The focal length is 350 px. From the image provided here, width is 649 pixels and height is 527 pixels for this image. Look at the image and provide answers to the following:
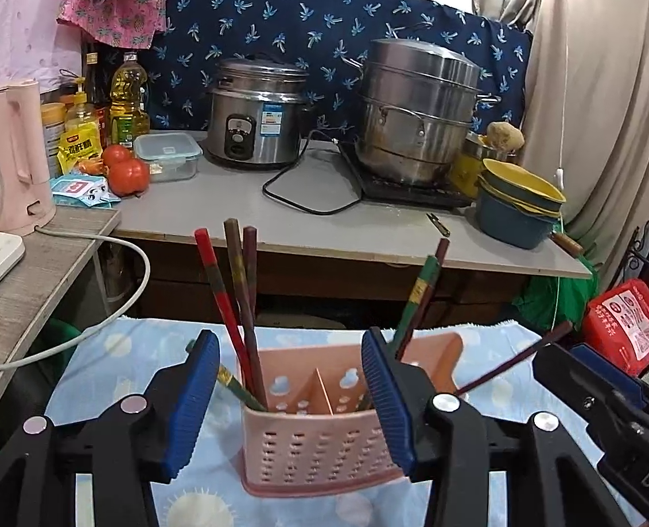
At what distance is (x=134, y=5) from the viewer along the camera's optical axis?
2.200 ft

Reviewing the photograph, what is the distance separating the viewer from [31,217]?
0.412 metres

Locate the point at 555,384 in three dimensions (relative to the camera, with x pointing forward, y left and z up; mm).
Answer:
(124, -103, -54)

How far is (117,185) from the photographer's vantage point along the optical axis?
59.3cm

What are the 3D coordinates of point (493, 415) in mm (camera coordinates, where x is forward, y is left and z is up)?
(374, -213, -189)

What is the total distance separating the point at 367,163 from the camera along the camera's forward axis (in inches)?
31.73

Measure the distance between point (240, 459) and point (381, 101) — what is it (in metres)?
0.706

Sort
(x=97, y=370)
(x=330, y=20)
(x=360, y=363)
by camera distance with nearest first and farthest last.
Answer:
(x=360, y=363)
(x=97, y=370)
(x=330, y=20)

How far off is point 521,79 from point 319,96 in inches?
26.73

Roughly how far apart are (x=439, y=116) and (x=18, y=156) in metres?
0.786

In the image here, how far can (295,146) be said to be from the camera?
0.855 metres

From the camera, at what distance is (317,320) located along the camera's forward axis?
3.550ft

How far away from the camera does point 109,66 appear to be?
83.8cm

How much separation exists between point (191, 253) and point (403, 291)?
48.1 centimetres

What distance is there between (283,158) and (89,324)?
1.954 feet

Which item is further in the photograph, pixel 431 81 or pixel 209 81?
pixel 209 81

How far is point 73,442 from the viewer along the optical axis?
0.192ft

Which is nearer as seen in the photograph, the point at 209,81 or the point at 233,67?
the point at 233,67

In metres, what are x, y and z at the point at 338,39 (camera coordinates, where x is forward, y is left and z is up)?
(0.885, -0.057, 0.652)

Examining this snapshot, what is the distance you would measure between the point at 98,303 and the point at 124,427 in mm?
658

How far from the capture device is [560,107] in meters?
0.846

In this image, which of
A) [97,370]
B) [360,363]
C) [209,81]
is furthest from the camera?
[209,81]
